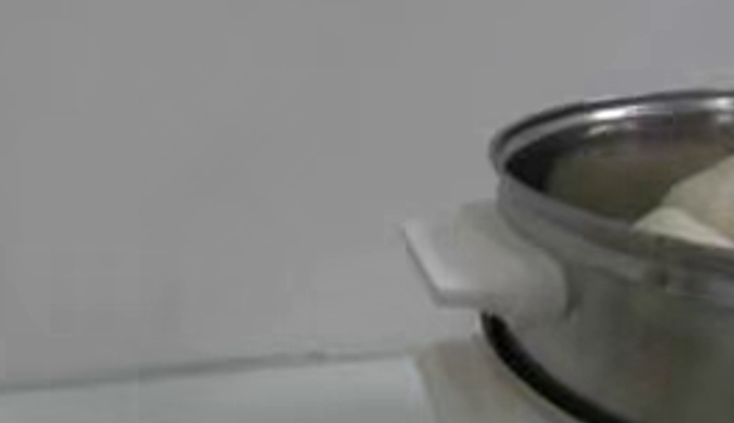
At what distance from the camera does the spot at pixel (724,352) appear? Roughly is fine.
0.27 m

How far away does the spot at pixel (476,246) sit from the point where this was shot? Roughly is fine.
0.34 m

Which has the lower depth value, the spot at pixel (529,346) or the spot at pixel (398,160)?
The spot at pixel (529,346)

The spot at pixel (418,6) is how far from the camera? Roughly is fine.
0.64 m

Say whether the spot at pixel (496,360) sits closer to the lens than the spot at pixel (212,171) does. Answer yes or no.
Yes

